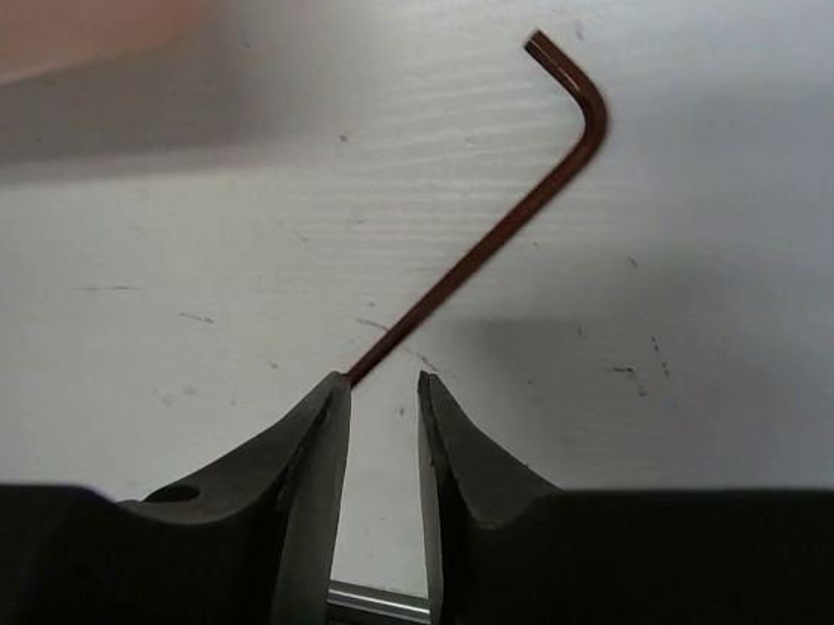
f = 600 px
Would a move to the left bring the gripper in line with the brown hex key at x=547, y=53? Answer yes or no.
No.
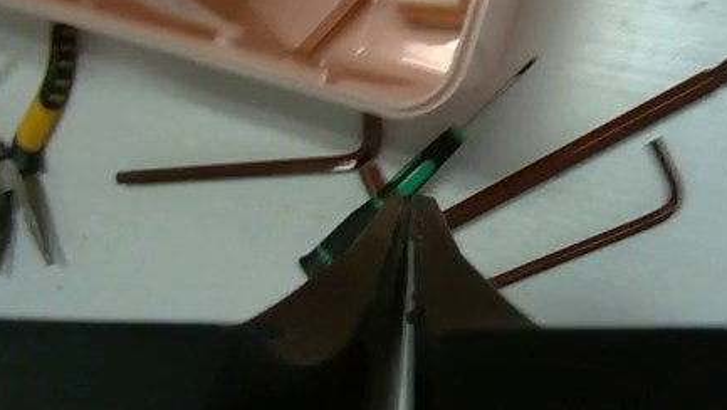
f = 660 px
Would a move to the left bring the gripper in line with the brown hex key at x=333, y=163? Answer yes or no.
Yes.
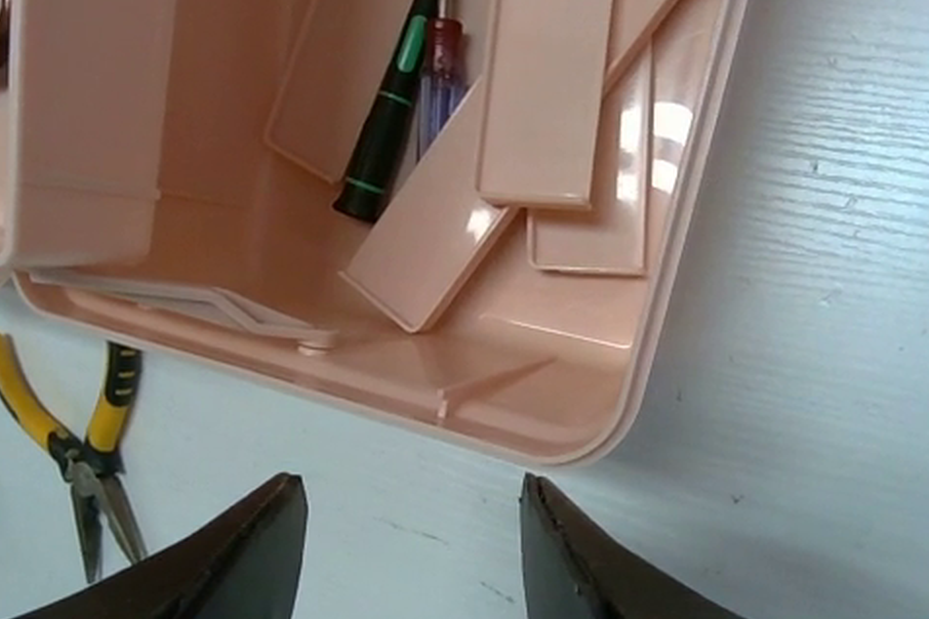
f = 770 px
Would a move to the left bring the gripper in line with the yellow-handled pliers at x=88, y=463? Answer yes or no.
Yes.
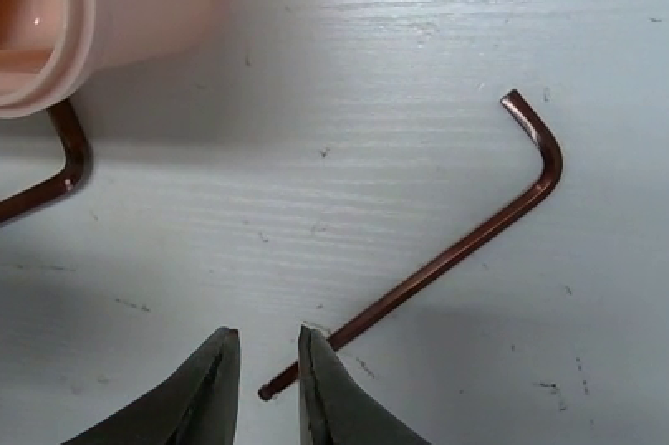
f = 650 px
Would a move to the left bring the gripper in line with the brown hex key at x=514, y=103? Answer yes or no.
No.
